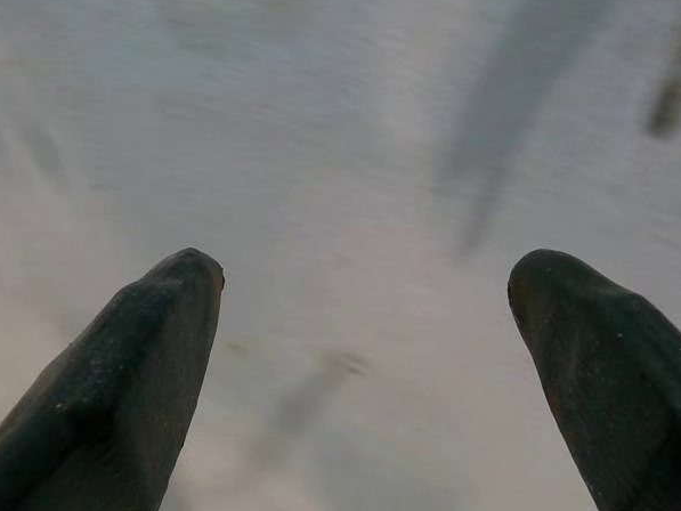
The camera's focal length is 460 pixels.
depth at the spot at (413, 284): 176 millimeters
the spot at (508, 194) depth from viewpoint: 140 millimeters
Distance (the spot at (111, 349), the spot at (413, 284)): 128 millimeters
the spot at (353, 325) to the spot at (107, 354) straight line: 149 millimeters
measured depth of the spot at (273, 23): 141 millimeters
